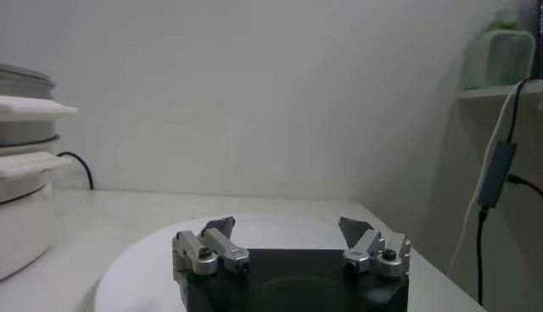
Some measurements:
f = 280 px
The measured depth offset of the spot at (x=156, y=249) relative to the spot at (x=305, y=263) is 0.199 m.
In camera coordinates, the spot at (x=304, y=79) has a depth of 0.627 m.
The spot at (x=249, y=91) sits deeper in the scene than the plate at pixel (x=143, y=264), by 0.303 m.
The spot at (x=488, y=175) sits 0.492 m from the camera.
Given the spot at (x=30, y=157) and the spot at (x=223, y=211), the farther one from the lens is the spot at (x=223, y=211).
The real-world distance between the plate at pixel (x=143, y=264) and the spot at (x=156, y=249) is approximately 0.033 m.
